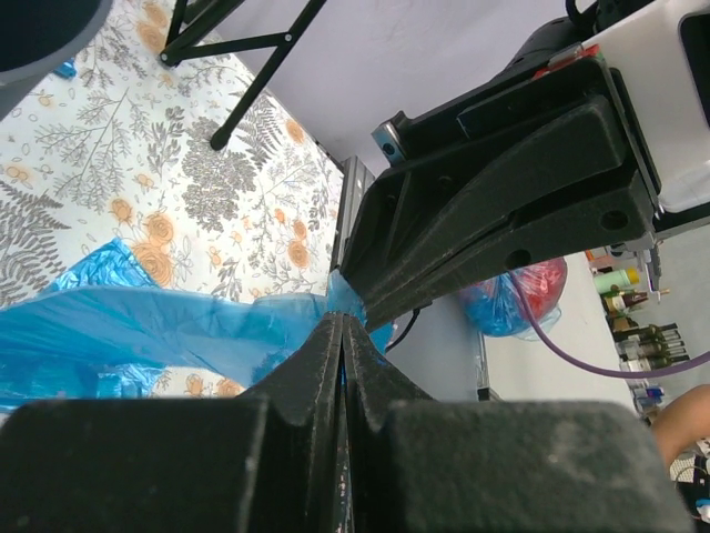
1. Give me the range from the camera to the spot at pixel x=422, y=30.
62.3 cm
2. I want the depth gap: how far behind the spot at pixel x=605, y=143 is the spot at pixel x=317, y=78?
55.8 cm
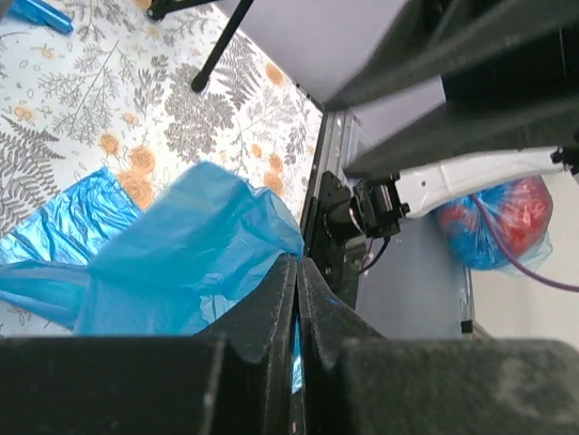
3. Give me the range from the camera to the spot at pixel x=401, y=186.
56.7 cm
4. I want the depth gap: how far behind the spot at pixel x=284, y=18 is the spot at pixel x=499, y=189?
16.1 cm
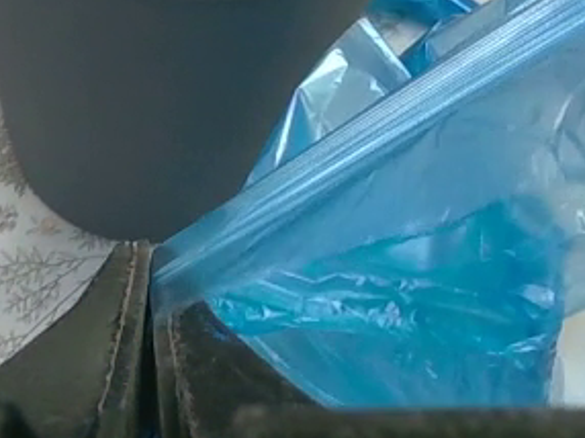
5. Give me the range from the camera to the spot at pixel x=295, y=213.
15.3 cm
6. I want the depth gap: how far behind the spot at pixel x=138, y=375 is the spot at pixel x=91, y=103?
20.4 cm
